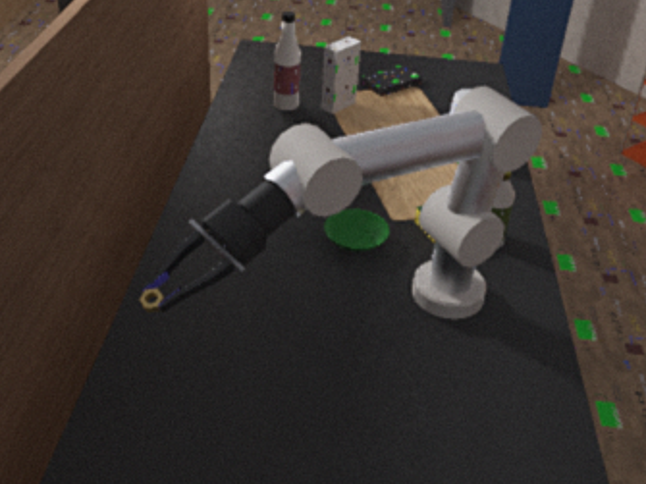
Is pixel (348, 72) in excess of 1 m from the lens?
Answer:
yes
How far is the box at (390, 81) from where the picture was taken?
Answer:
approximately 1.95 m
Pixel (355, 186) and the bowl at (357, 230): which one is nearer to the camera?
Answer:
pixel (355, 186)
